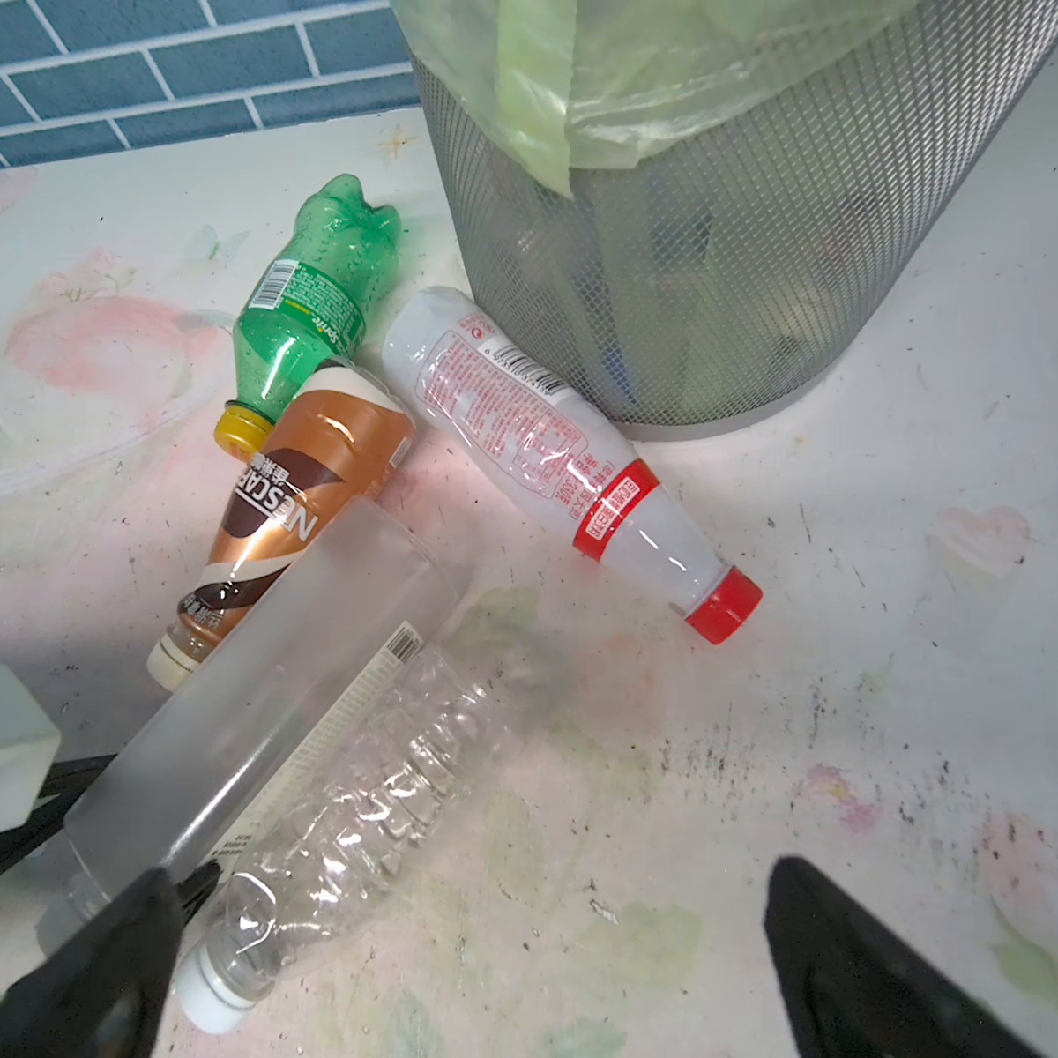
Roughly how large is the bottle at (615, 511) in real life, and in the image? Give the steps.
True size ≈ 20.2 cm
Edge pixels: (401, 313), (739, 626)
Size in pixels = √((739 - 401)² + (626 - 313)²) = 461 px
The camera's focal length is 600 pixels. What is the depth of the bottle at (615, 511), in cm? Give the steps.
Depth = focal length × true size / size in pixels = 600 × 20.2 / 461 = 26.3 cm
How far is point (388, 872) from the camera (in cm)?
25.5
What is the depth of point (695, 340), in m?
0.24
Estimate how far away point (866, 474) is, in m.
0.29
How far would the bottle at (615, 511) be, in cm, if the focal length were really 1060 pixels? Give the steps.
Depth = focal length × true size / size in pixels = 1060 × 20.2 / 461 = 46.4 cm
